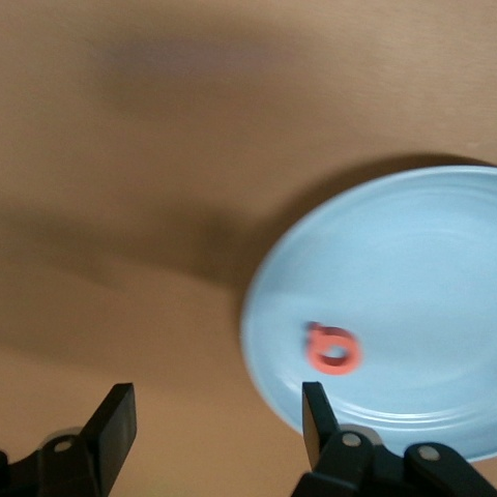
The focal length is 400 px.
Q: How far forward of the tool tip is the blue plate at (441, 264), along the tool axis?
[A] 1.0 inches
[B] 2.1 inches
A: [B]
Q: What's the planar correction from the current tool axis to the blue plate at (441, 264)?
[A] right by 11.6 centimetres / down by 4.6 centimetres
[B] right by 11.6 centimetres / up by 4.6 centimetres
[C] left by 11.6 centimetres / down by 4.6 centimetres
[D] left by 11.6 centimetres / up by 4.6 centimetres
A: [B]
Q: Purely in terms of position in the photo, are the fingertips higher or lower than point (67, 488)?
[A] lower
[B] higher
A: [B]
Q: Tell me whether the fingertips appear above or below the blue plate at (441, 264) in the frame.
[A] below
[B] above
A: [A]
